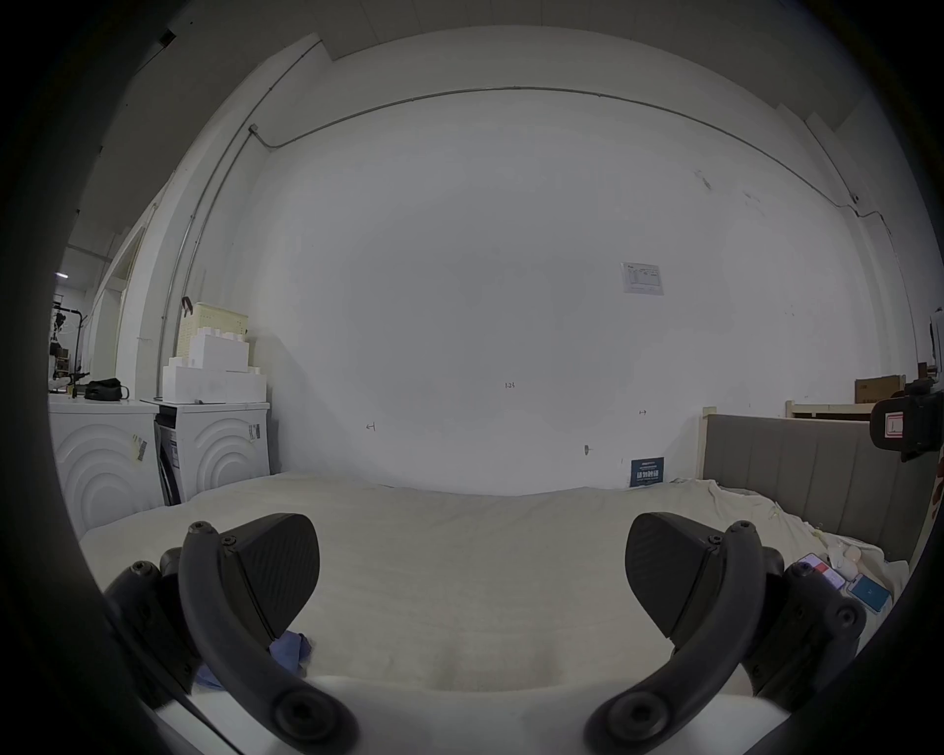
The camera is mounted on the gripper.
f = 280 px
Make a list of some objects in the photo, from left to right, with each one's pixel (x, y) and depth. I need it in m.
white paper notice: [641, 278], 1.136 m
dark blue sign: [644, 472], 1.077 m

